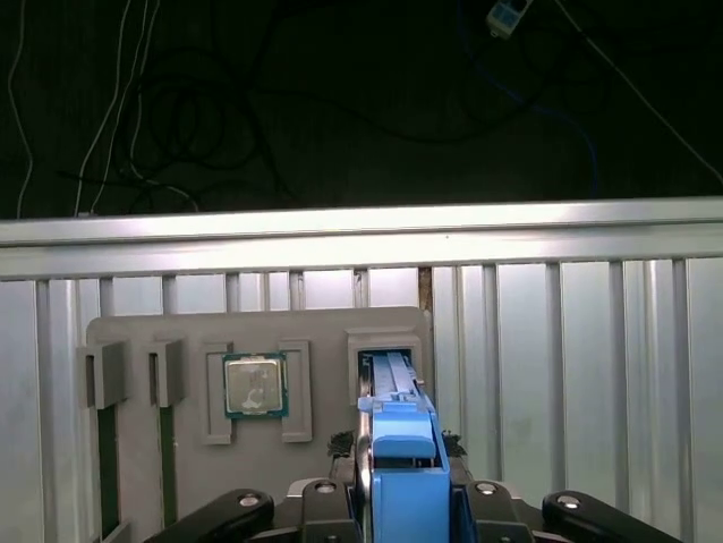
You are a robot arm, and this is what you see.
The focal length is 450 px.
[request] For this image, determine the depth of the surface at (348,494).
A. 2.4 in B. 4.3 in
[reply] B
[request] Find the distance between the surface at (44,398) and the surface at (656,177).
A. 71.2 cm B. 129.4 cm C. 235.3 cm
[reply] B
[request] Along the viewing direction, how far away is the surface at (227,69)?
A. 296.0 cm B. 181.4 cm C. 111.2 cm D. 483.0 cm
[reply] C
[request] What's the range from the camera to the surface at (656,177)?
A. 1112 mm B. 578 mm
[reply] A
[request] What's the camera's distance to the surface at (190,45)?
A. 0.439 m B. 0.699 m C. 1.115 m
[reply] C
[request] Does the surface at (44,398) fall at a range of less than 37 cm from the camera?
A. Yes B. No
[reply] A
